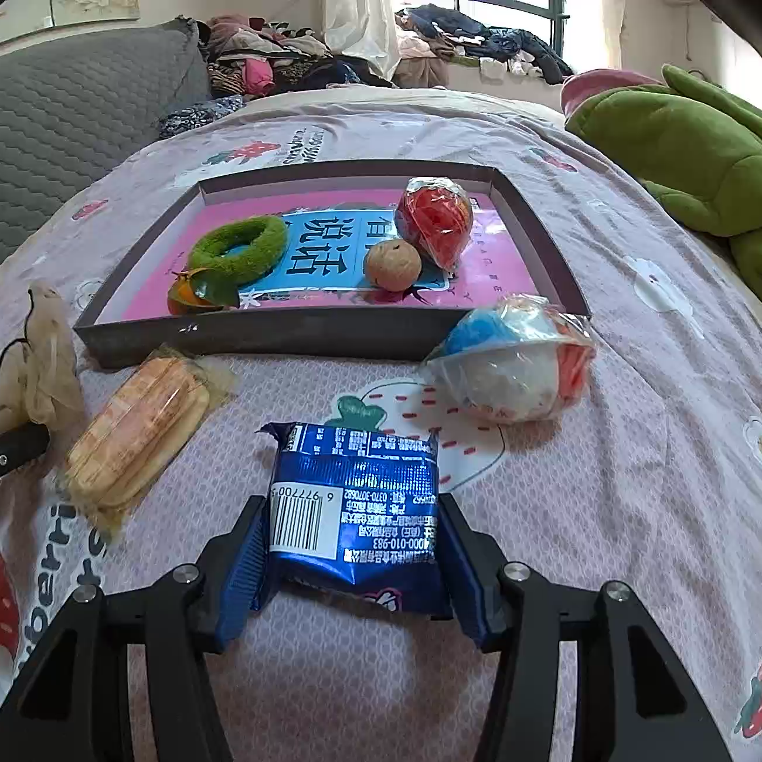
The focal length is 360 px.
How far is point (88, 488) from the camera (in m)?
0.11
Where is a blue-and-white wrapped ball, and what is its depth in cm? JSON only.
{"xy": [514, 368], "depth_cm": 11.3}
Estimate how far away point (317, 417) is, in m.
0.15
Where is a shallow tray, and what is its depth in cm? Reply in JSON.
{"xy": [261, 340], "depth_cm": 17.2}
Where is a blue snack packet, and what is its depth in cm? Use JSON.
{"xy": [356, 505], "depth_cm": 10.0}
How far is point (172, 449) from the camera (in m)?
0.14
